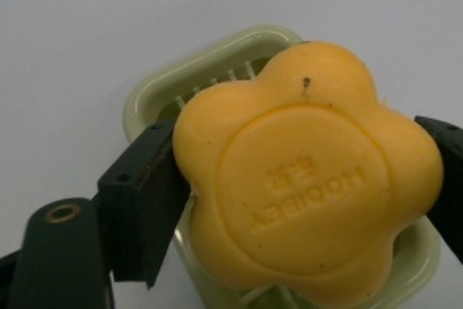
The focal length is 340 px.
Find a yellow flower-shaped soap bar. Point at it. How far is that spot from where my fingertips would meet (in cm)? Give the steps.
Where the fingertips would meet: pixel (292, 142), depth ~ 11.4 cm
Yellow flower-shaped soap bar: pixel (311, 167), depth ~ 6.9 cm
Forward = object depth - fingertip depth = 6.9 - 11.4 = -4.5 cm
Right of the fingertips ~ 0.0 cm
Down from the fingertips ~ 0.2 cm
Straight-line distance = sqrt(forward**2 + right**2 + down**2) = sqrt((-4.5)**2 + 0.0**2 + 0.2**2) = 4.5 cm
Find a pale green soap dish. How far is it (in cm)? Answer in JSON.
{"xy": [232, 60], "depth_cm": 15.4}
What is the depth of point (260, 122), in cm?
7.0
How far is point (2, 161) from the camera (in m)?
0.162
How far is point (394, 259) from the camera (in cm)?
12.4
